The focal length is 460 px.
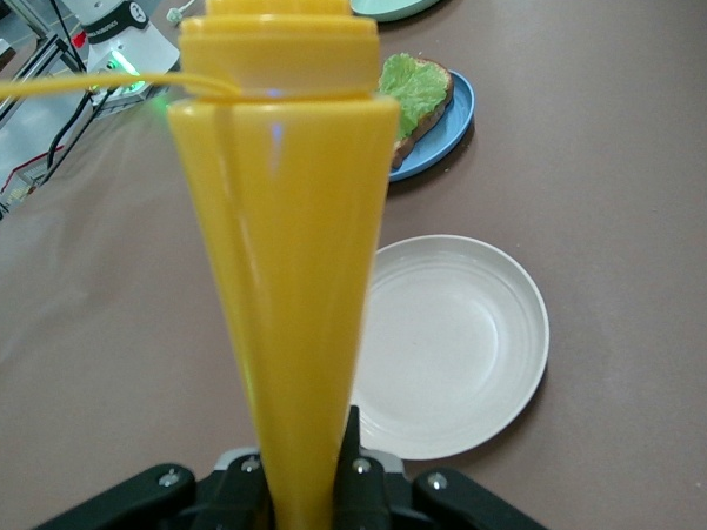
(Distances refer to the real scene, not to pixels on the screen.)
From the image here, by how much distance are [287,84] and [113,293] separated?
61.3 cm

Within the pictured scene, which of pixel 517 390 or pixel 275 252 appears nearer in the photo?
pixel 275 252

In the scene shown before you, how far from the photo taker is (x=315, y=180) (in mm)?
81

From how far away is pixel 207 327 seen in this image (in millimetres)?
502

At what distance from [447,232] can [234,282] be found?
38.7cm

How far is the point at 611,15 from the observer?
553 mm

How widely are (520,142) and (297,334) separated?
1.514ft

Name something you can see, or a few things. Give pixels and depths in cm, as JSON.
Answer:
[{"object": "yellow squeeze bottle", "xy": [288, 277], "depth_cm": 8.7}]

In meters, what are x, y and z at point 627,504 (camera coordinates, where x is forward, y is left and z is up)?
(0.280, -0.170, -0.149)

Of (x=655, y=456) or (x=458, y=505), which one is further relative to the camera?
(x=655, y=456)

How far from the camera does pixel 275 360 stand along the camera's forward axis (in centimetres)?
9.4

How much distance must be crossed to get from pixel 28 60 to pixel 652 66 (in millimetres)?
1925

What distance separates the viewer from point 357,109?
0.262 ft

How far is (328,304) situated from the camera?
0.093m

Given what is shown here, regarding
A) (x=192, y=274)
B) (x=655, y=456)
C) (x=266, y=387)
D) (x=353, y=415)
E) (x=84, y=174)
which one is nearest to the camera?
(x=266, y=387)

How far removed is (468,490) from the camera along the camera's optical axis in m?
0.106

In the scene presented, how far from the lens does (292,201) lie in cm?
8.1

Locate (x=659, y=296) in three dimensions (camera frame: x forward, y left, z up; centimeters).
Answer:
(34.5, -23.2, -2.4)
